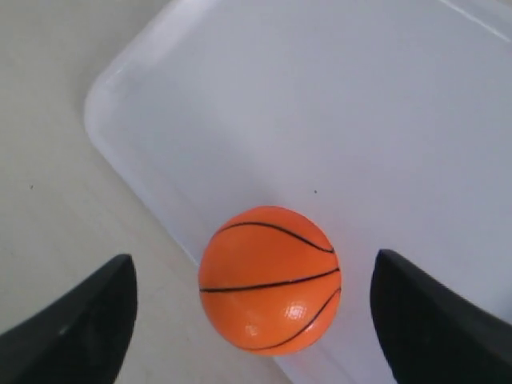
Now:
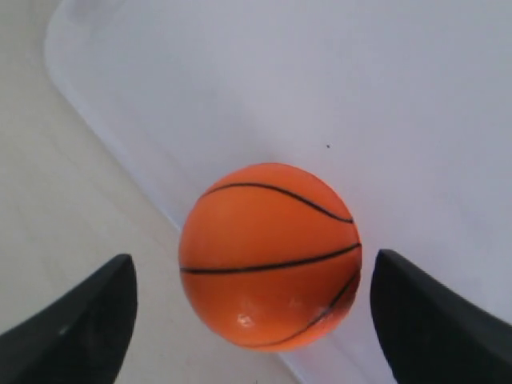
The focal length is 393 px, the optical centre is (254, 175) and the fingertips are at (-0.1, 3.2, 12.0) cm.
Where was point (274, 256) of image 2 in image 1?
[271, 275]
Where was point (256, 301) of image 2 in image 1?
[259, 312]
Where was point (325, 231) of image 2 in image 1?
[312, 259]
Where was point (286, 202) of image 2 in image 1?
[281, 236]
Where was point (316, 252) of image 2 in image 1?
[305, 274]
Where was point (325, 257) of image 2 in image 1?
[312, 278]
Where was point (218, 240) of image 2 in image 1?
[230, 264]
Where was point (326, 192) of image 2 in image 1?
[312, 228]
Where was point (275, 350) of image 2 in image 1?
[272, 354]
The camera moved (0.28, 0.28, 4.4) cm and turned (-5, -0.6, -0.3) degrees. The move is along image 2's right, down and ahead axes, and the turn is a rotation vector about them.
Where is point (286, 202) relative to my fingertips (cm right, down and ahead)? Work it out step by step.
In image 1: (281, 236)
Lens distortion: small
Without the rotation = (281, 236) rotated by (5, 0.6, 0.3) degrees = (285, 201)
Disparity in x = 285 - 286 = -1 px, too small to triangulate
Depth ~ 11.9 cm
Right of the camera = (x - centre x) * depth / focal length = (286 - 254) * 11.9 / 393 = 1.0 cm
Down from the camera = (y - centre y) * depth / focal length = (202 - 175) * 11.9 / 393 = 0.8 cm
From the fingertips = (right, down, depth) - fingertips = (1.0, 0.8, 11.9) - (-0.1, 3.2, 12.0) = (1.1, -2.4, -0.1) cm
Between the fingers? no
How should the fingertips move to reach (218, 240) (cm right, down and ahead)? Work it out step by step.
In image 1: (230, 264)
Lens distortion: small
Without the rotation = (230, 264) rotated by (5, 0.6, 0.3) degrees = (234, 228)
Disparity in x = 234 - 218 = 16 px
Pixels from centre = 234 - 254 = -20 px
Depth = (focal length * move right - pixels from centre * move ahead) / disparity = (393 * 0.28 - (-20) * 4.4) / 16 = (110.04 - (-88)) / 16 = 198.04 / 16 = 12.4 cm
Right of the camera = (x - centre x) * depth / focal length = (218 - 254) * 12.4 / 393 = -1.1 cm
Down from the camera = (y - centre y) * depth / focal length = (240 - 175) * 12.4 / 393 = 2.1 cm
From the fingertips = (right, down, depth) - fingertips = (-1.1, 2.1, 12.4) - (-0.1, 3.2, 12.0) = (-1.0, -1.1, 0.4) cm
Between the fingers? maybe
